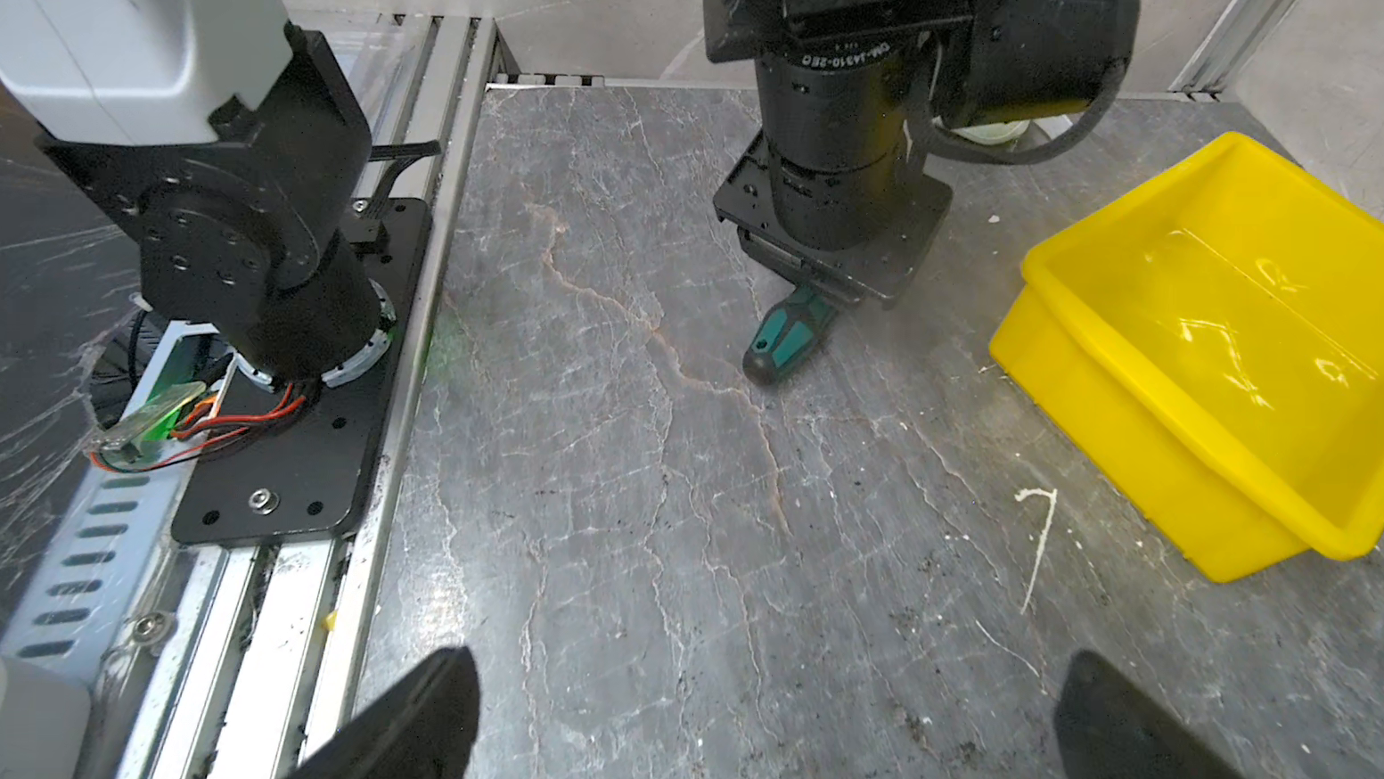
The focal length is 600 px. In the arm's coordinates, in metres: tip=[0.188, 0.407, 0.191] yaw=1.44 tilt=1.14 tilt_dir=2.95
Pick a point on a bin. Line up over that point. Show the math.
Bin: pixel (1154, 447)
Where the gripper would land: (707, 766)
Offset right in the picture: about 0.208 m
Offset up in the picture: about 0.117 m
Picture right, in the arm's axes = (cos(yaw), sin(yaw)) = (cos(1.44), sin(1.44)) = (0.130, 0.991)
Picture up, in the arm's axes = (-sin(yaw), cos(yaw)) = (-0.991, 0.130)
Move = offset right * picture right + offset up * picture up = 0.208 * (0.130, 0.991) + 0.117 * (-0.991, 0.130) = (-0.089, 0.221) m
Target = tip + move = (0.188, 0.407) + (-0.089, 0.221) = (0.099, 0.628) m
Distance to move = sqrt((-0.089)^2 + 0.221^2) = 0.238 m
Already lined up (within 0.02 m)? 0.238 >= 0.02, so no
